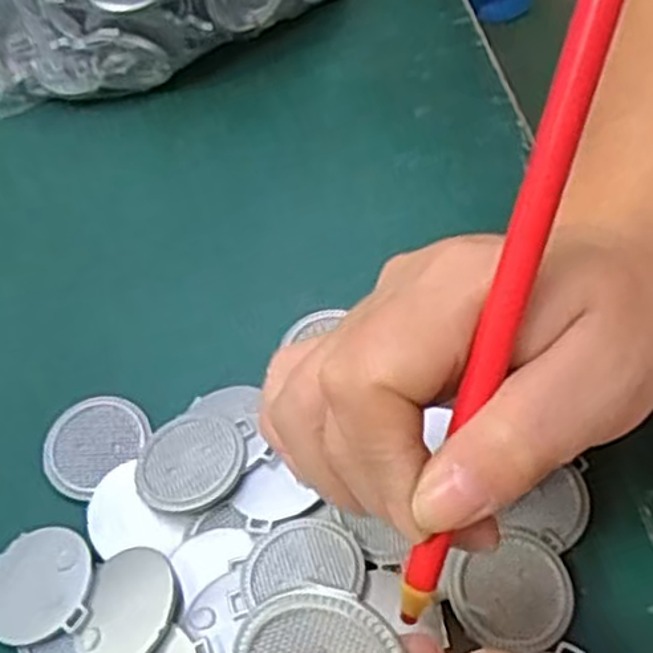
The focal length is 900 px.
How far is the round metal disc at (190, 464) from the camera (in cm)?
32.5
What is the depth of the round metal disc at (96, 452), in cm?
34.1
